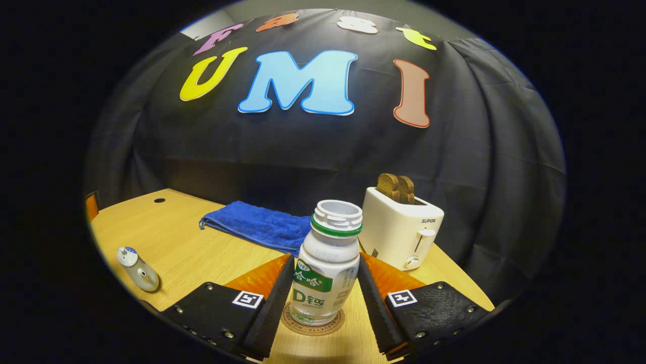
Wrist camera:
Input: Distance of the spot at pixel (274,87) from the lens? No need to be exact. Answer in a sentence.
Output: The spot at pixel (274,87) sits 40 cm from the camera.
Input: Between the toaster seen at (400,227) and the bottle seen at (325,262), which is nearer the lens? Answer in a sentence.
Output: Between the bottle seen at (325,262) and the toaster seen at (400,227), the one more in the foreground is the bottle.
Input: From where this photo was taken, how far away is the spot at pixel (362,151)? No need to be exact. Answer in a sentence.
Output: Seen from the camera, the spot at pixel (362,151) lies at a depth of 44 cm.
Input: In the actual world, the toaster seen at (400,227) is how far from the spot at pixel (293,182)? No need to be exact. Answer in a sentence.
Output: Between the toaster seen at (400,227) and the spot at pixel (293,182), the distance is 34 cm.
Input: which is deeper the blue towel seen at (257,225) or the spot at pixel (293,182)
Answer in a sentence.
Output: Seen from the camera, of the blue towel seen at (257,225) and the spot at pixel (293,182) the further one is the spot at pixel (293,182).
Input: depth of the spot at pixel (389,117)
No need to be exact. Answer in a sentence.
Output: From the viewpoint of this photo, the spot at pixel (389,117) is 41 cm away.
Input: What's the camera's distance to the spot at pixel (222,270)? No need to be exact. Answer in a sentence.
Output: The spot at pixel (222,270) is at a depth of 22 cm.
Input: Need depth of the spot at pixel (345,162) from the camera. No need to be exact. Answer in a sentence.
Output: In this image, the depth of the spot at pixel (345,162) is roughly 45 cm.
